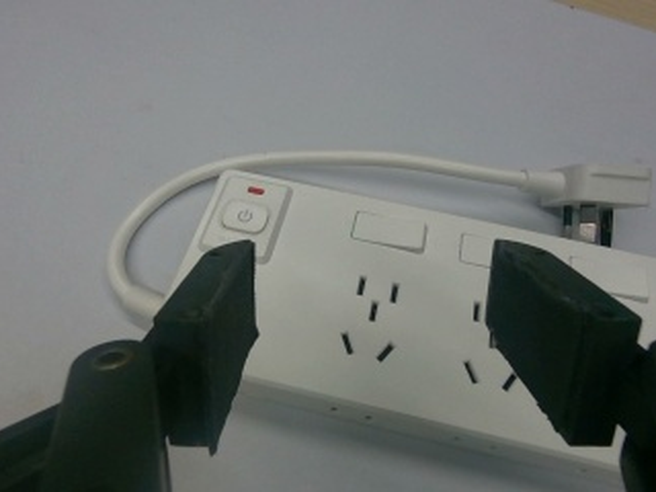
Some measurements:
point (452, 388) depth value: 6.0 inches.
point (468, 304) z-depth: 6.6 inches.
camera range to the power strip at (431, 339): 6.3 inches.
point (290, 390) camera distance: 6.0 inches.
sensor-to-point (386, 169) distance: 9.1 inches.
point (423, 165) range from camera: 7.8 inches.
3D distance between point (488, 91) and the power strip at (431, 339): 6.8 inches.
